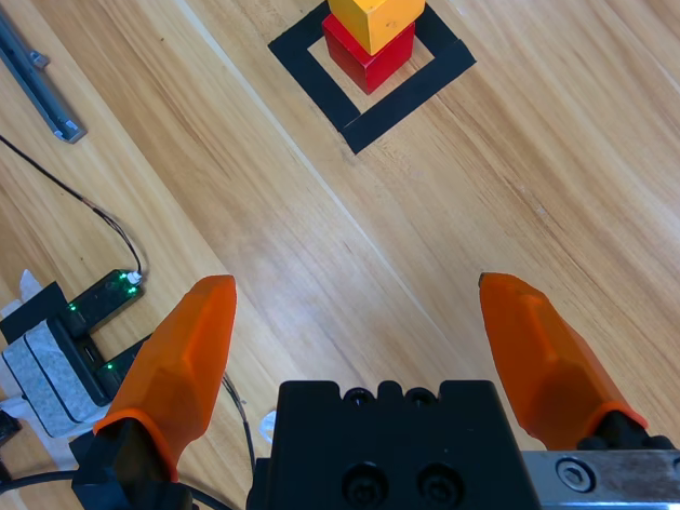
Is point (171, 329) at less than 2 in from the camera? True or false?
False.
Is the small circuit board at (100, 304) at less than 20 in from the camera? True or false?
True.
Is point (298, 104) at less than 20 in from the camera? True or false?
True.
